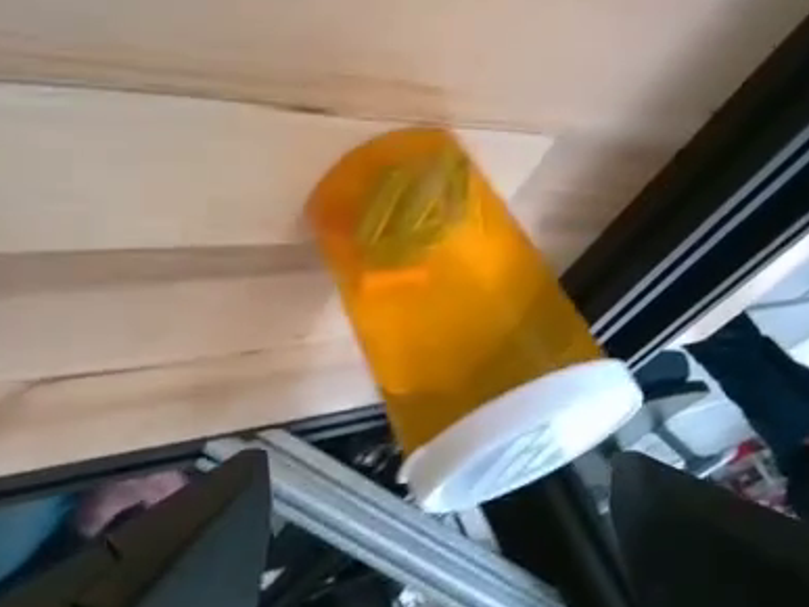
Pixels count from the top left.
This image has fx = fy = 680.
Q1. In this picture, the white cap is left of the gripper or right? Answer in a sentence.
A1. Relative to the end effector, the white cap falls on the right.

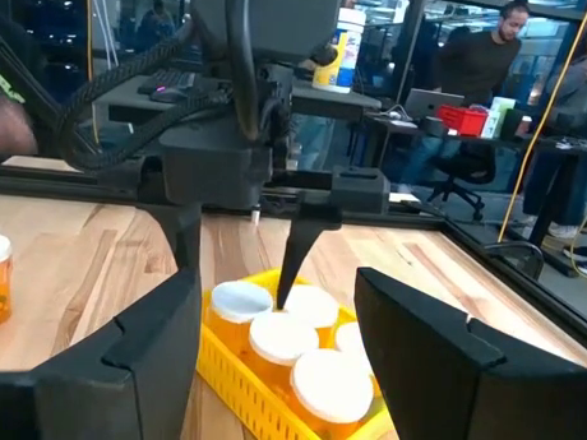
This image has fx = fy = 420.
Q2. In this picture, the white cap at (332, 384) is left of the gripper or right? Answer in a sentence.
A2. Relative to the end effector, the white cap at (332, 384) falls on the right.

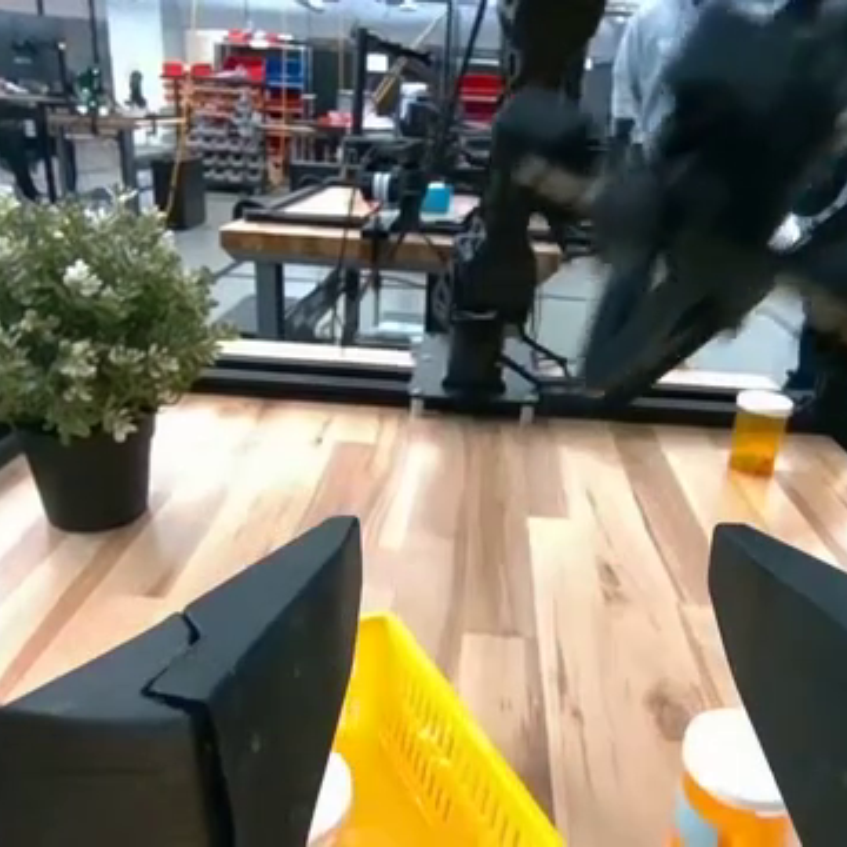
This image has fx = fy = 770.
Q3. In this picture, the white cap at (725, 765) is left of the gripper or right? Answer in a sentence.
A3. Relative to the end effector, the white cap at (725, 765) falls on the right.

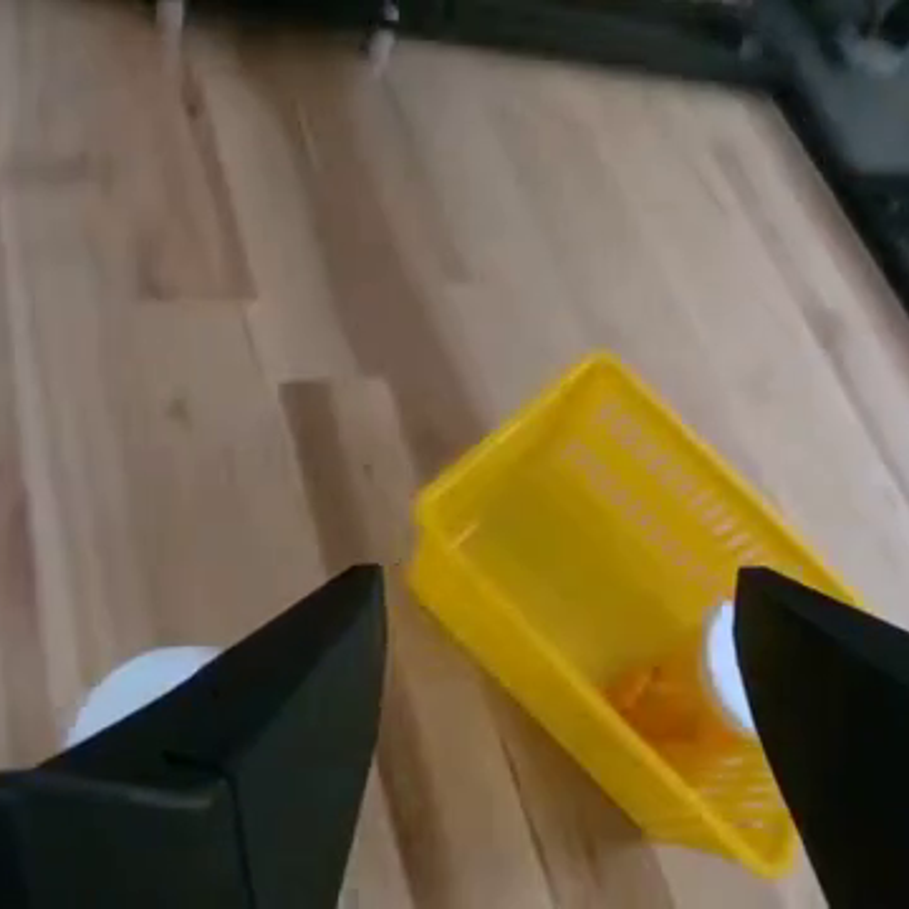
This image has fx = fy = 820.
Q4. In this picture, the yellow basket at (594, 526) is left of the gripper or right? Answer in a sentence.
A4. Relative to the end effector, the yellow basket falls on the right.

